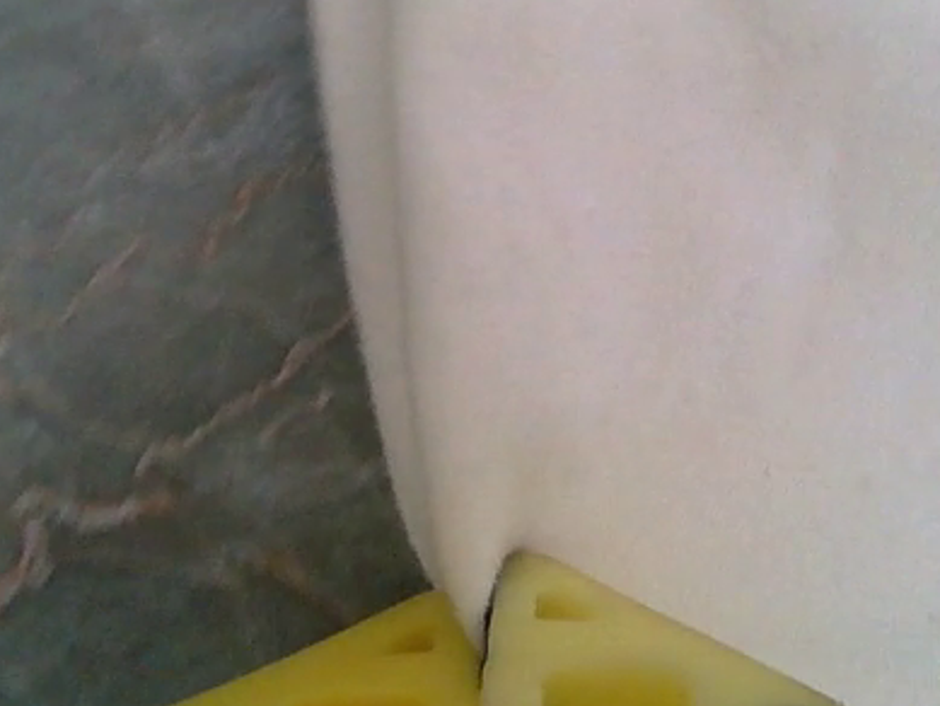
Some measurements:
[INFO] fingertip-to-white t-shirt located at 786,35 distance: 6.6 centimeters.
